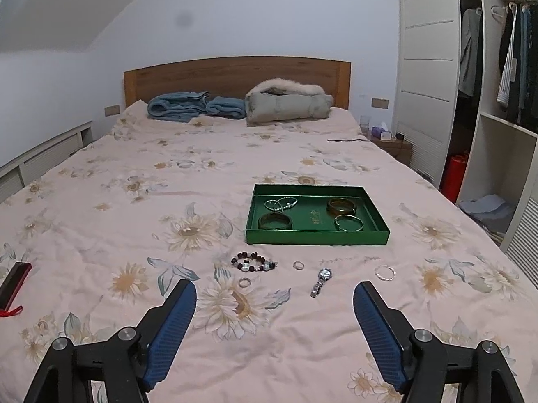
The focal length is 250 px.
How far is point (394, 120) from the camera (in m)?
2.01
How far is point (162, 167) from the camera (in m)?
0.89
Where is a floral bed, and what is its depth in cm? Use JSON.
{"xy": [104, 223], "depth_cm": 54.5}
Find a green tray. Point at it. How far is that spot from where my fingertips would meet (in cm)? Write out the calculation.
Where the fingertips would meet: pixel (274, 281), depth ≈ 13.1 cm
Green tray: pixel (316, 237), depth ≈ 49.6 cm
Ahead = object depth − fingertip depth = 49.6 − 13.1 = 36.5 cm
Right of the fingertips ≈ 8.3 cm
Down from the fingertips ≈ 0.9 cm
Distance = √(ahead² + right² + down²) = √(36.5² + 8.3² + 0.9²) = 37.4 cm
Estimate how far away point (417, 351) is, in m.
0.06
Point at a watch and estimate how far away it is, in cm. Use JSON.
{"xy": [321, 281], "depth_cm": 41.9}
